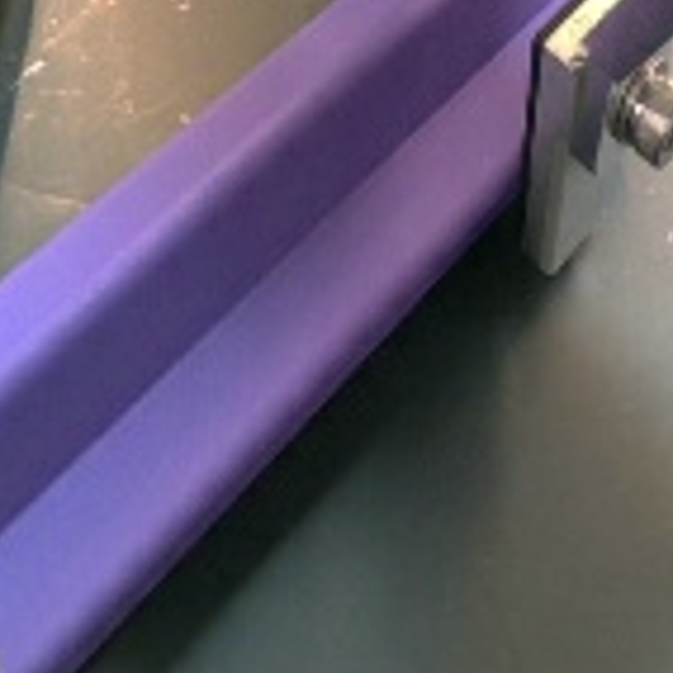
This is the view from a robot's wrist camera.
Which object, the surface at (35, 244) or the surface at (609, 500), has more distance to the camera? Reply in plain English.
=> The surface at (35, 244) is deeper.
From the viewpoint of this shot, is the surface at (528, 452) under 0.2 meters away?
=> Yes.
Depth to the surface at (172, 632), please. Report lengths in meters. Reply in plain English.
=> That's 0.125 meters.
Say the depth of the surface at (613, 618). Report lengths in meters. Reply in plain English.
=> Somewhere near 0.117 meters.
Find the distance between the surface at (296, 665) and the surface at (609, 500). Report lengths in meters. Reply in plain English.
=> About 0.056 meters.
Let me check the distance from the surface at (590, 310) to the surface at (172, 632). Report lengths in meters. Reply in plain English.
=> That's roughly 0.085 meters.
